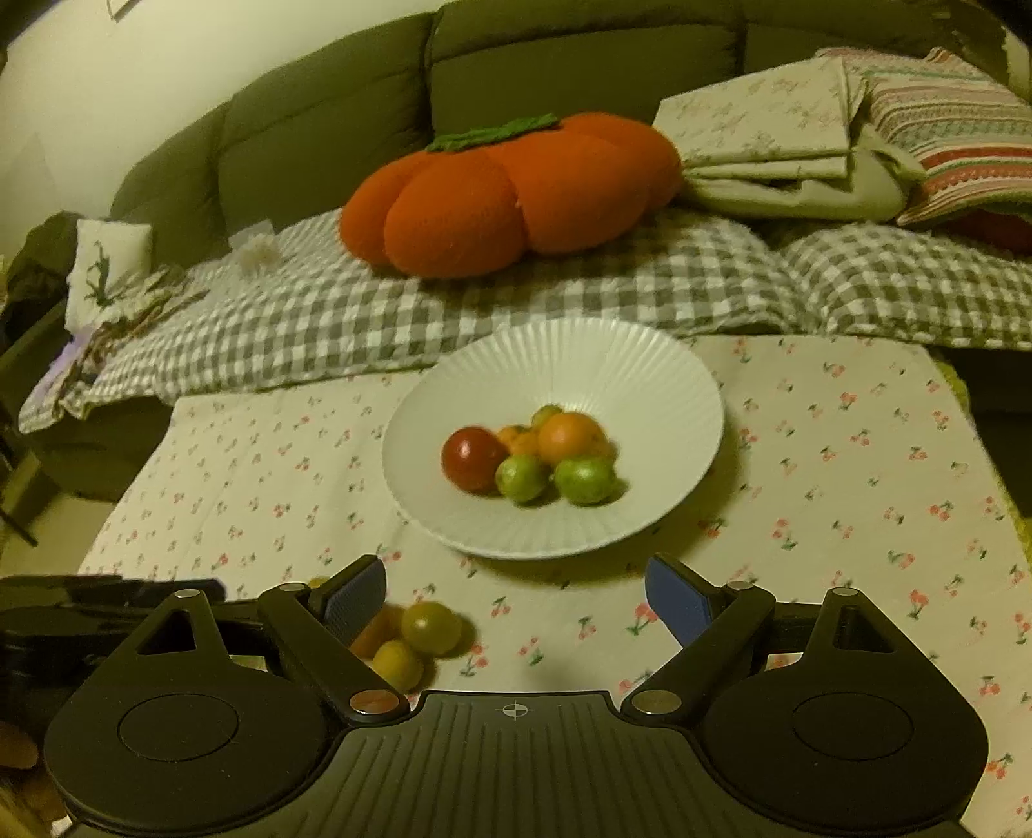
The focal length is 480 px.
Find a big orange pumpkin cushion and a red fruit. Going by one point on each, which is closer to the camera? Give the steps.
Big orange pumpkin cushion: pixel (510, 194), depth ≈ 35.7 cm
Red fruit: pixel (473, 458), depth ≈ 27.3 cm
Comparison: 27.3 < 35.7
Closer: red fruit
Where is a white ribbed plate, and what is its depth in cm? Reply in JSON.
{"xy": [645, 361], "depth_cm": 32.2}
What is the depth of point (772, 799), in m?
0.036
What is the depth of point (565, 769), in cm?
4.5
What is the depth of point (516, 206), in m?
0.359
